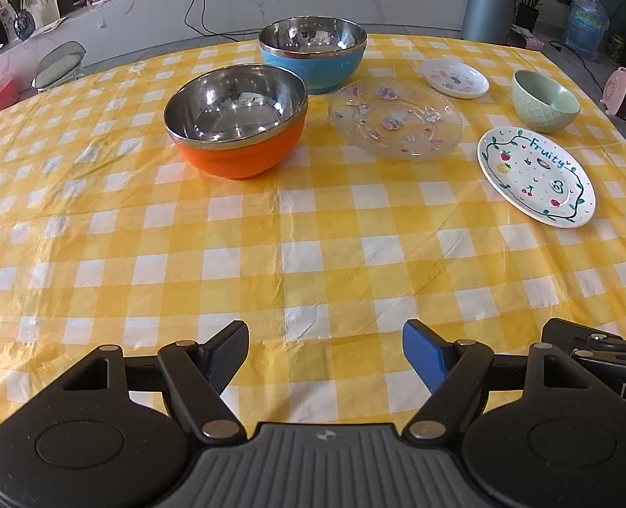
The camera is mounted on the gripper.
Prompt: What's the depth of the spot at column 537, row 49 in this frame?
A) 136 centimeters B) 549 centimeters C) 273 centimeters D) 67 centimeters
Response: A) 136 centimeters

Prompt: Which is the more distant of the spot at column 431, row 370 and the spot at column 524, row 323?
A) the spot at column 431, row 370 B) the spot at column 524, row 323
Response: B) the spot at column 524, row 323

Prompt: Which is the far one, the spot at column 77, row 210 or the spot at column 301, row 301?
A) the spot at column 77, row 210 B) the spot at column 301, row 301
Response: A) the spot at column 77, row 210

Prompt: Distance of the spot at column 575, row 107 from the lens?
A) 32 centimeters B) 8 centimeters C) 16 centimeters
Response: A) 32 centimeters

Prompt: Say how far the spot at column 77, row 210 is from the spot at column 537, row 49.
A) 335 centimeters B) 206 centimeters
Response: B) 206 centimeters

Prompt: From the spot at column 431, row 370, how far is the spot at column 301, row 301?
A) 9 centimeters B) 15 centimeters
Response: B) 15 centimeters

Prompt: Could you estimate how far the spot at column 588, row 374 is from the camera?
A) 12 centimeters B) 2 centimeters C) 7 centimeters D) 4 centimeters
Response: C) 7 centimeters

